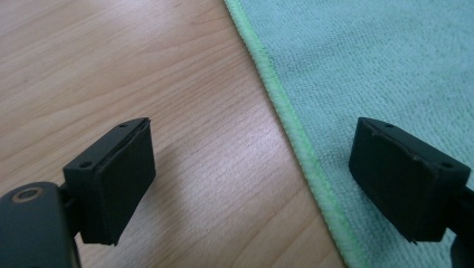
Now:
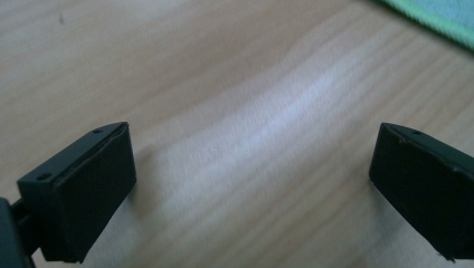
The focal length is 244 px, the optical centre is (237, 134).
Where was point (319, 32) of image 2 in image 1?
[267, 238]
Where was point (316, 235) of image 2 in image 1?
out of view
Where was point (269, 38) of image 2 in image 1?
[201, 255]
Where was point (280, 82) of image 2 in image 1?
out of view
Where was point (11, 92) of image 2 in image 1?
out of view
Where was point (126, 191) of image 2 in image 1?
on the gripper
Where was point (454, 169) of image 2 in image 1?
on the gripper
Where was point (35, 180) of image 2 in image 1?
on the gripper
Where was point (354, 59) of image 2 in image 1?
out of view
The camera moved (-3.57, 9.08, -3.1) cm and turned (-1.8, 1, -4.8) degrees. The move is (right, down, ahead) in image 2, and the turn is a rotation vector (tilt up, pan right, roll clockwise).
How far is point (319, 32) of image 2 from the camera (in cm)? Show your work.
Same point in image 1: (267, 238)
Lens distortion: small
Without the rotation = (267, 238) rotated by (1.8, -1, 4.8) degrees = (254, 231)
Shift in y = 231 − 32 = 199 px
Pixels from centre = 231 − 134 = 97 px
Depth = (focal length × move down − pixels from centre × move ahead) / shift = (244 × 9.08 − 97 × (-3.1)) / 199 = (2215.52 − (-300.7)) / 199 = 2516.22 / 199 = 12.6 cm
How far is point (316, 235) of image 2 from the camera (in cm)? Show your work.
Same point in image 1: out of view, so can't triangulate
Depth by eye ≈ 9.1 cm
